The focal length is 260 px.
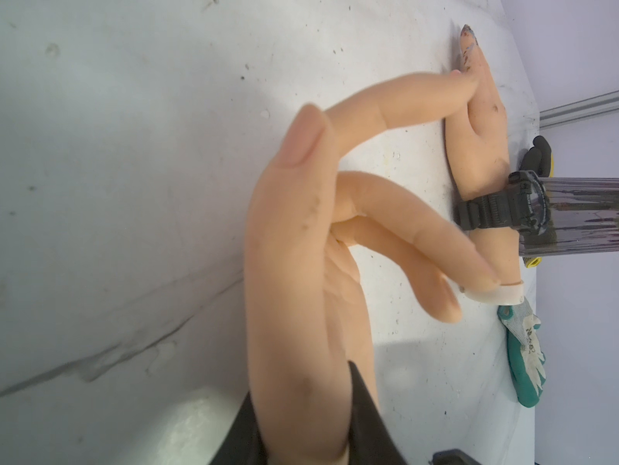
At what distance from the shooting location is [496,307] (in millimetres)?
352

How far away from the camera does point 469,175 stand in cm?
23.6

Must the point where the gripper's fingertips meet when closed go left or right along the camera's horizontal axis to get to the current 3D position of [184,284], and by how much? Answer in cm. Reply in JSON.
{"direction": "left", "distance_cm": 4.6}

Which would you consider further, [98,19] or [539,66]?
[539,66]

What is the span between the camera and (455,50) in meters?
0.26

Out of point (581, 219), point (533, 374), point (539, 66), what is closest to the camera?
point (581, 219)

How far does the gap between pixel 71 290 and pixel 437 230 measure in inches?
4.38

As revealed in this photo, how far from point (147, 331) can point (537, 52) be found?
2.297ft

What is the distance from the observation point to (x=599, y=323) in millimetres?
517

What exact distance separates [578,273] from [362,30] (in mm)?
682

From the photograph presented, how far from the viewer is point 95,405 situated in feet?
0.26

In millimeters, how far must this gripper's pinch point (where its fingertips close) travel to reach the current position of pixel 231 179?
77

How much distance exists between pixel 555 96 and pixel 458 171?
56.8 centimetres

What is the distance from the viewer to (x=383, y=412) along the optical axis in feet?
0.58

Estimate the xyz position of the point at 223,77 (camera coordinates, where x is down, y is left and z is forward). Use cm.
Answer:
(-5.8, 3.5, 10.4)

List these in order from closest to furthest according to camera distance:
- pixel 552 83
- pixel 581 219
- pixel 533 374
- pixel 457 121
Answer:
pixel 457 121, pixel 581 219, pixel 533 374, pixel 552 83

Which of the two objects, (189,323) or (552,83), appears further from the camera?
(552,83)

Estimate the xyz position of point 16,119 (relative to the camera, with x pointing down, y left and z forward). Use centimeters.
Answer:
(-2.8, 7.7, 6.8)

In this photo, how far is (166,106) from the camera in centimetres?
9.0

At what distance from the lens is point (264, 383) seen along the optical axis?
0.206 feet

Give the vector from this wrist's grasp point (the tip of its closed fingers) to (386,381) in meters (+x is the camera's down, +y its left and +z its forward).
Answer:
(0.046, -0.052, 0.083)

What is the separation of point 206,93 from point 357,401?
4.38 inches

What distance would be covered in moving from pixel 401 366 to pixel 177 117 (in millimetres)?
199

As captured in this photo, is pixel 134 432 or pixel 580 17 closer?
pixel 134 432

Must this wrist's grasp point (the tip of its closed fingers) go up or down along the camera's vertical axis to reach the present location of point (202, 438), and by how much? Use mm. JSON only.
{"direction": "down", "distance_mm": 24}

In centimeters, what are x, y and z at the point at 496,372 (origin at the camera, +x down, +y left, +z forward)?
(17.4, -24.9, 34.8)

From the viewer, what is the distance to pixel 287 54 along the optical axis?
0.408 ft
